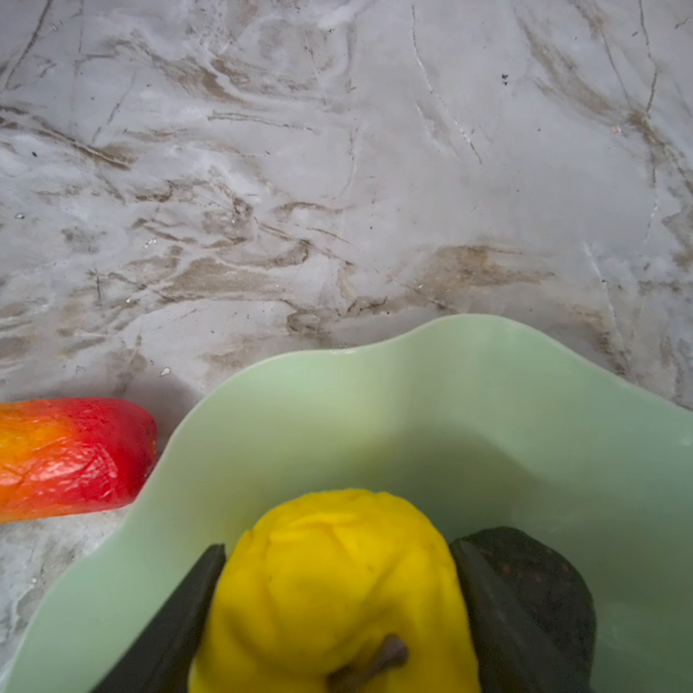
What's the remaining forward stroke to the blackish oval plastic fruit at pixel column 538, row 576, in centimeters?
1.0 centimeters.
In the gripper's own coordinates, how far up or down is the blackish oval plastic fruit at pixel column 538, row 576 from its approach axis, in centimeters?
2.1 centimeters down.
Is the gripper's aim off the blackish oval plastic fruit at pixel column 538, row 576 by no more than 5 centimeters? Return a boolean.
False
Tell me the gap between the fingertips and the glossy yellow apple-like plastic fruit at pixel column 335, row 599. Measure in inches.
0.8 inches.
